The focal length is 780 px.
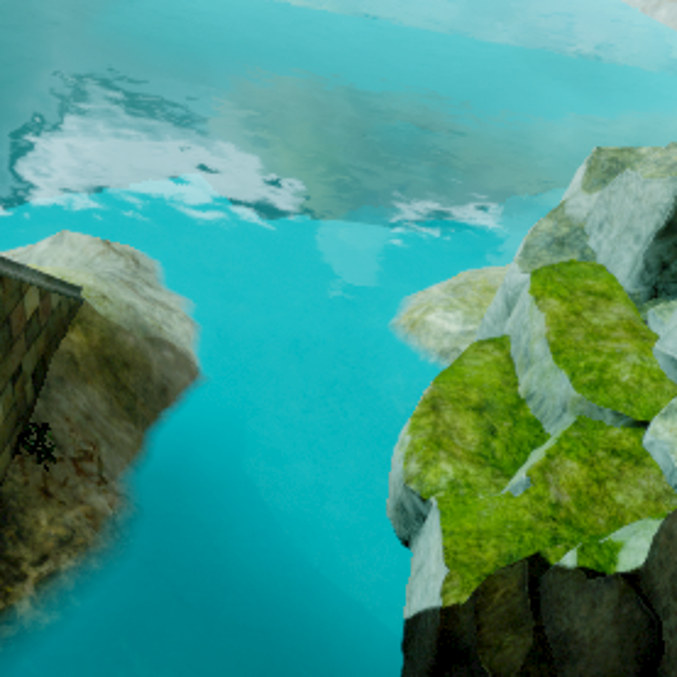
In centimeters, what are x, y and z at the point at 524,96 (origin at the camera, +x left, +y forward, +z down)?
(-827, 3810, -1034)

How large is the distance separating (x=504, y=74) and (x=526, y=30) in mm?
5764

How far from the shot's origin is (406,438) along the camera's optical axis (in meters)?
9.48

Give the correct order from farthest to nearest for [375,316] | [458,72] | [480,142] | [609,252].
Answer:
[458,72] > [480,142] > [375,316] > [609,252]

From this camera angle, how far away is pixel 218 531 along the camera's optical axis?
11.2 m

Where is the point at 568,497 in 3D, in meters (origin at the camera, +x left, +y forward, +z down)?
(-2.46, 8.27, 1.74)

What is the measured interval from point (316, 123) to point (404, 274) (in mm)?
22133

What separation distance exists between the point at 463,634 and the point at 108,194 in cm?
1532

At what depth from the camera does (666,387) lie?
9424 millimetres

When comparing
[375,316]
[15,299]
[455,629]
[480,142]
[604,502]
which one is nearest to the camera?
[455,629]

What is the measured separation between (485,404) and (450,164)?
90.1 ft

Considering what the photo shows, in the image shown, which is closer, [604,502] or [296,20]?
[604,502]

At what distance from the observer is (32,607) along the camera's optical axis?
30.5 feet

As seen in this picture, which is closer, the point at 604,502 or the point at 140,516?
the point at 604,502

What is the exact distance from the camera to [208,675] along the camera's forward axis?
366 inches

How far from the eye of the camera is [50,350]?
11.2m

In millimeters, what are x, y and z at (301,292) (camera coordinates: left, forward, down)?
(797, 17074, -832)

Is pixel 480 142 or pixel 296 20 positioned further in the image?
pixel 296 20

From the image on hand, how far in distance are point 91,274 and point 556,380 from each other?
7.85 m

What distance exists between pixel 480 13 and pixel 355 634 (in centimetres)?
3849

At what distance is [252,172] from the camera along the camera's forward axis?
37.7 m

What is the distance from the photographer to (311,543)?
11.5m

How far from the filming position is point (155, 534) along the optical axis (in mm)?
10826
